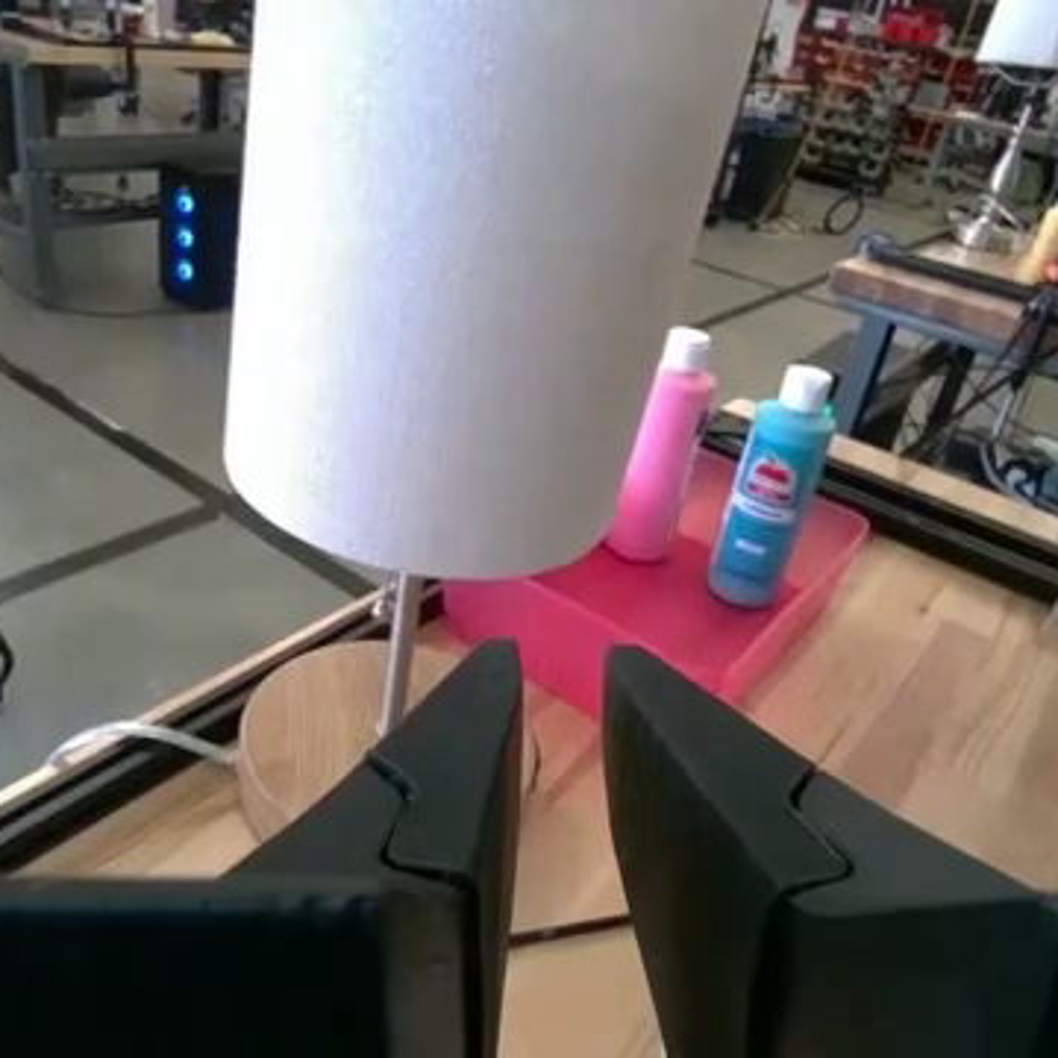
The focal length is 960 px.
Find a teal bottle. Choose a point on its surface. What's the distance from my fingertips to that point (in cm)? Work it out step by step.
Where the fingertips would meet: pixel (567, 703), depth ≈ 11.0 cm
Teal bottle: pixel (789, 439), depth ≈ 59.4 cm
Ahead = object depth - fingertip depth = 59.4 - 11.0 = 48.4 cm
Right of the fingertips ≈ 18.4 cm
Down from the fingertips ≈ -8.0 cm
Total distance = sqrt(ahead^2 + right^2 + down^2) = sqrt(48.4^2 + 18.4^2 + (-8.0)^2) = 52.4 cm
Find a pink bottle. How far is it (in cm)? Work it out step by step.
Pixel: (639, 539)
Edge pixels: (633, 560), (702, 332)
Apparent size = sqrt((702 - 633)^2 + (560 - 332)^2) = 238 px
Real size ≈ 16.6 cm
Distance from the camera = focal length * real size / apparent size = 960 * 16.6 / 238 = 67.0 cm
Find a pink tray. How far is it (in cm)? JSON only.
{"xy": [653, 601], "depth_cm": 64.8}
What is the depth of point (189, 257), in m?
3.672
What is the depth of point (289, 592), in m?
2.190
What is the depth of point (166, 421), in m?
2.868
